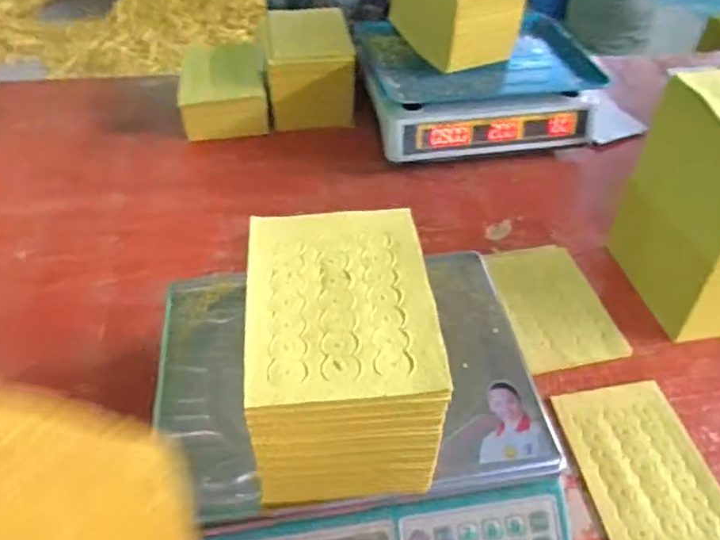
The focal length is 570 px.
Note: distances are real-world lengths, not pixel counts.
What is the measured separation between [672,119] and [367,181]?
374 millimetres

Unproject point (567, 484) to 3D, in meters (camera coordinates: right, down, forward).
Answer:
(0.187, 0.193, 0.500)

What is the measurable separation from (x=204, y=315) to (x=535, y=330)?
34.1 cm

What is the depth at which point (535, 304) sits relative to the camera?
618 mm

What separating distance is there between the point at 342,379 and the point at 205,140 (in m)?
0.610

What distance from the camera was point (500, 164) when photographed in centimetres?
82.6

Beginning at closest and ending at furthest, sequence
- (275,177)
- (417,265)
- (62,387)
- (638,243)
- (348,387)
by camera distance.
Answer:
1. (348,387)
2. (417,265)
3. (62,387)
4. (638,243)
5. (275,177)

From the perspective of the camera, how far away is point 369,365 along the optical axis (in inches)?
13.09

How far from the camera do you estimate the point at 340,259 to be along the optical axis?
39.4 cm

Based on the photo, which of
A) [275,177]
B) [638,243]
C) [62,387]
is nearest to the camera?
[62,387]

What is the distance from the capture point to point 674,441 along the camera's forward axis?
0.519 metres

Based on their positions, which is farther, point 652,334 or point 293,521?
point 652,334

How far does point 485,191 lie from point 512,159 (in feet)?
0.337

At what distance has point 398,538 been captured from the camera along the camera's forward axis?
1.298ft

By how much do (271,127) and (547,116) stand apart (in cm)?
39.9

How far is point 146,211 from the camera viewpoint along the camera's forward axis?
738mm

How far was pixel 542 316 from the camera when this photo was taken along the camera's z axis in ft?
1.998

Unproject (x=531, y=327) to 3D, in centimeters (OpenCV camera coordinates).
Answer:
(18.6, 6.2, 60.3)

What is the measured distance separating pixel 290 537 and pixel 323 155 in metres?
0.558

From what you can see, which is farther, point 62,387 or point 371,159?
point 371,159

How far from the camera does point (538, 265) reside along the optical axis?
2.138ft

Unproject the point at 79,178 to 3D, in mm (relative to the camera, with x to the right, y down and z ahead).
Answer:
(-384, -125, 796)

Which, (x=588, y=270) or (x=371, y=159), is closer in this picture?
(x=588, y=270)
